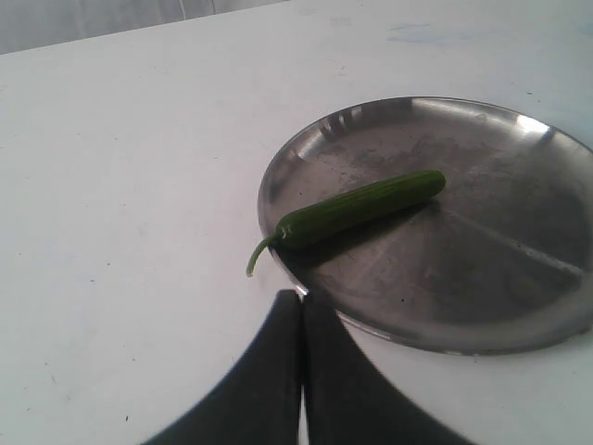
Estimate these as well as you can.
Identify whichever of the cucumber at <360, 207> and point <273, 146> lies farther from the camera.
point <273, 146>
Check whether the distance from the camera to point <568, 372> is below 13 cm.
no
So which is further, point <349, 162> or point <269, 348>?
point <349, 162>
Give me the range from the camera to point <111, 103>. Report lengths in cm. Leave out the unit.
50.3
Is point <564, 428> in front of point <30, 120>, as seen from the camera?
yes
